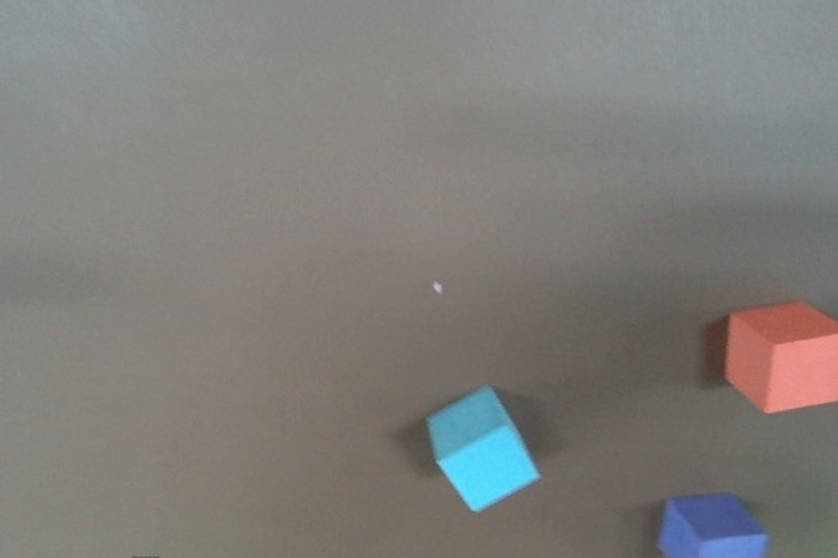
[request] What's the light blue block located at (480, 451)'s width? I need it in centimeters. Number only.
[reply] 6.4
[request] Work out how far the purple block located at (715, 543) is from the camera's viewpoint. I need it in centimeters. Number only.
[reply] 55.3
